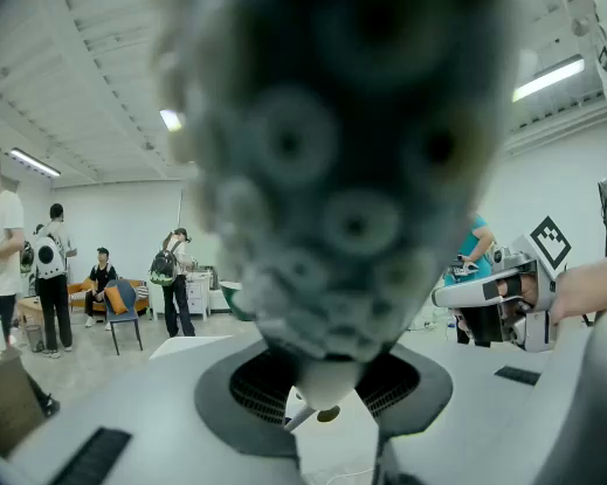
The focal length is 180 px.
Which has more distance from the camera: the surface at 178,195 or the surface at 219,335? Farther: the surface at 178,195
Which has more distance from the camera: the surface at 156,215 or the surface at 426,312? Farther: the surface at 156,215
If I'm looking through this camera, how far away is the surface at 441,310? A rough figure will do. Depth: 2.4 m.
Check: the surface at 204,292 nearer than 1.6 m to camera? No.
